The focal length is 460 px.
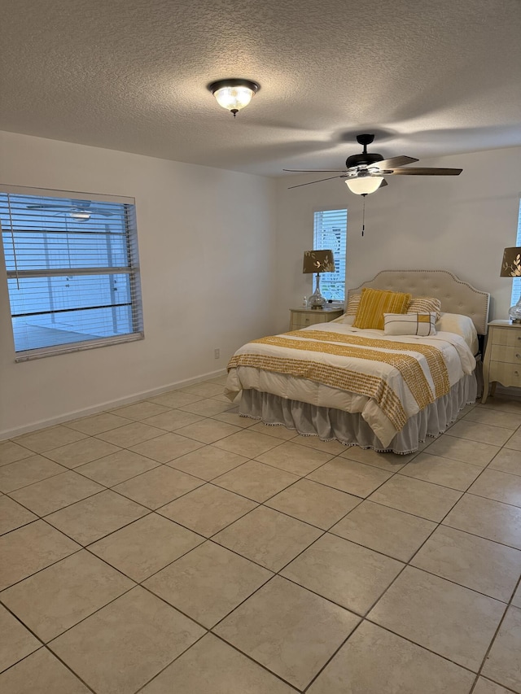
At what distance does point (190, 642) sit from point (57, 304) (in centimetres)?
317

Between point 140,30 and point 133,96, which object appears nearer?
point 140,30

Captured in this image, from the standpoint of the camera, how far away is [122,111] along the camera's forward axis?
3148mm

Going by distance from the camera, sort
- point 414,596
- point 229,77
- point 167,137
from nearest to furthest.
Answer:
point 414,596 → point 229,77 → point 167,137

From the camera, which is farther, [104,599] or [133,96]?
[133,96]

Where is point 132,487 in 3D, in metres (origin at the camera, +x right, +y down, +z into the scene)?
(-0.82, 0.90, 2.96)

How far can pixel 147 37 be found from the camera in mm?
2113

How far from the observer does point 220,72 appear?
249 centimetres

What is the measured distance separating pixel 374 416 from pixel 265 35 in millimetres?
2327

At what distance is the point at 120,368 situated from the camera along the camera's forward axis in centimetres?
461

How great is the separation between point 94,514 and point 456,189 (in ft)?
14.8

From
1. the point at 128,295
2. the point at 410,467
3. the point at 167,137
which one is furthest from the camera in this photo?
the point at 128,295

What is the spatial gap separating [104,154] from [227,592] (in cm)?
383

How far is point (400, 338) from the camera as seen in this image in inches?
168

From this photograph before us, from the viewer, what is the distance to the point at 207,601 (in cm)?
198

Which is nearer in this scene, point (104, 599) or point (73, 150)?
point (104, 599)

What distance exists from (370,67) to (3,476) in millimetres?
3402

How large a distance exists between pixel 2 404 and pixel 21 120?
217 centimetres

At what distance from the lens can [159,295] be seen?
4879mm

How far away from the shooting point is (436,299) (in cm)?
488

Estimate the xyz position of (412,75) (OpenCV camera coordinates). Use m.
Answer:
(0.85, -1.51, 2.58)

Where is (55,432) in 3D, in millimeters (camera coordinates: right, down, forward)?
(-1744, 728, 3938)

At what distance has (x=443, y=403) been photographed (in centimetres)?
382
